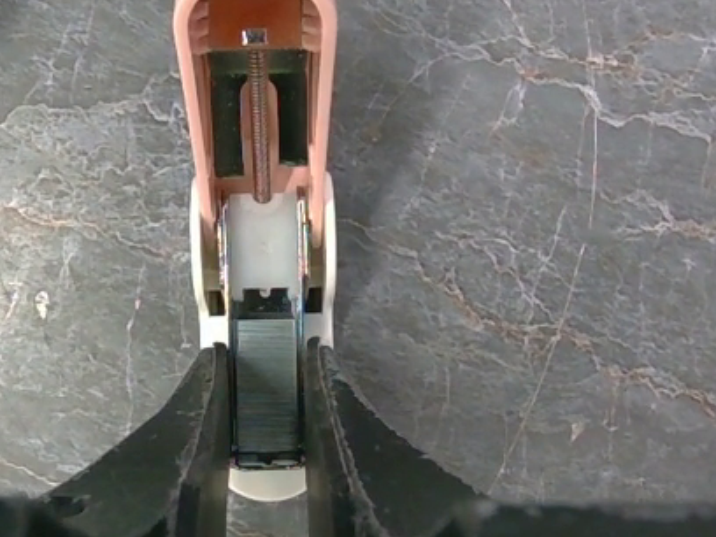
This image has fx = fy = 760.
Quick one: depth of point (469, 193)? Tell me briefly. Point (469, 193) has a depth from the camera of 17.0 centimetres.
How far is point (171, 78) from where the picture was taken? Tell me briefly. Point (171, 78) has a depth from the camera of 16.3 centimetres.
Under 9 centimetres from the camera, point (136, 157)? nope
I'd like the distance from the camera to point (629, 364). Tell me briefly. In this image, the depth of point (629, 364) is roughly 17.2 centimetres.
